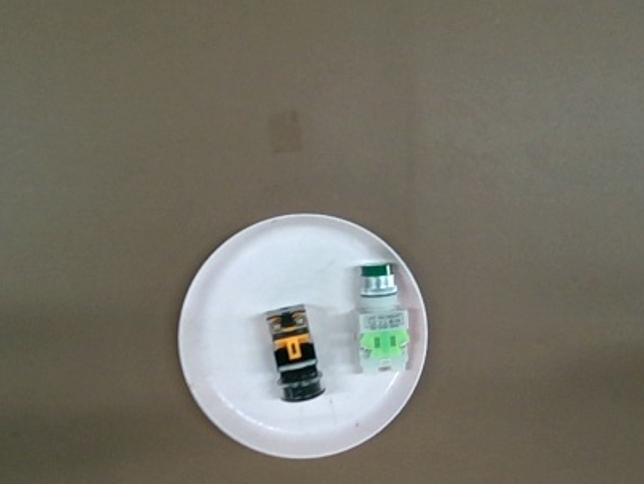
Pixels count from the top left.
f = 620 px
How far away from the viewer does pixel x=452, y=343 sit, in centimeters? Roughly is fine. about 49 cm
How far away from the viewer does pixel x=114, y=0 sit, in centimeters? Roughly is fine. about 45 cm
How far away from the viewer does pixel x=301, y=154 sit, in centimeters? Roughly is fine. about 47 cm
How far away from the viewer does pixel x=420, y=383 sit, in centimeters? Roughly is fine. about 48 cm
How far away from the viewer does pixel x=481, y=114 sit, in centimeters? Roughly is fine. about 48 cm
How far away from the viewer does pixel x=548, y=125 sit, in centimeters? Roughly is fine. about 49 cm
